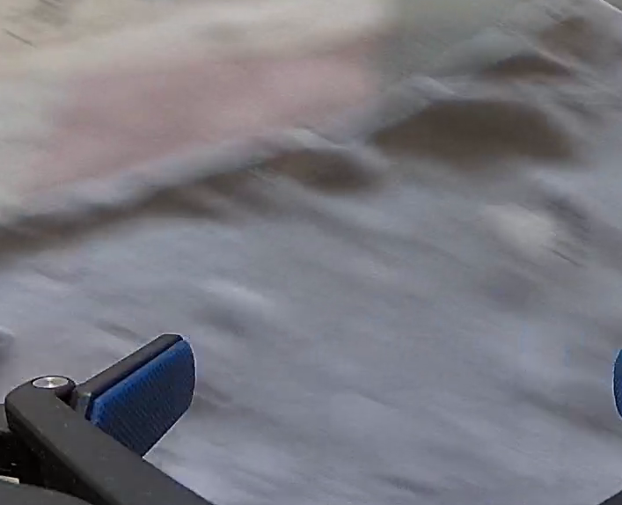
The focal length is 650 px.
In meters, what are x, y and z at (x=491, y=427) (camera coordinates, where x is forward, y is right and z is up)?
(0.172, 0.048, -0.049)

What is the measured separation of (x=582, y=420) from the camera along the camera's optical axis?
6.42 inches

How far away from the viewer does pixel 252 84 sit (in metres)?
0.269

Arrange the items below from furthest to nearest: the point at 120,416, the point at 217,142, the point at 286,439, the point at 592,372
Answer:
the point at 217,142
the point at 286,439
the point at 592,372
the point at 120,416

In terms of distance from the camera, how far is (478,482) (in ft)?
0.546

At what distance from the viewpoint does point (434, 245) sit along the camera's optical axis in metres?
0.201

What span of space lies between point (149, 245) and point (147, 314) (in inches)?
1.09

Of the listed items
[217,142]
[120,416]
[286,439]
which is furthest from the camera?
[217,142]

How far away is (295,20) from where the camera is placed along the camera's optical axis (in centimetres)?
27.9

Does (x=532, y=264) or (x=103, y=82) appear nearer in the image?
(x=532, y=264)

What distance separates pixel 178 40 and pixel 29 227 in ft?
0.373

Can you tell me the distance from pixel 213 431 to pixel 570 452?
0.107m

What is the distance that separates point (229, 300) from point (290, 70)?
104mm

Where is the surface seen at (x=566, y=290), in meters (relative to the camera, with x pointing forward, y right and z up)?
(0.180, 0.073, -0.012)

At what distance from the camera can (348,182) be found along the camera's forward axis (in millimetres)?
220

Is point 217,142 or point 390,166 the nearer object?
point 390,166

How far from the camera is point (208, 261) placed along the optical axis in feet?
0.744

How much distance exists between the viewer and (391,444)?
18.0 cm

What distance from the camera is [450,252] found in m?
0.198

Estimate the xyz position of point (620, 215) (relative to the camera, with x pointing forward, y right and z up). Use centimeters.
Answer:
(18.2, 9.3, 1.0)

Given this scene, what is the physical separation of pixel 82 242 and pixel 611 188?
19.8cm

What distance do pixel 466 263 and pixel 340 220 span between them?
0.147ft
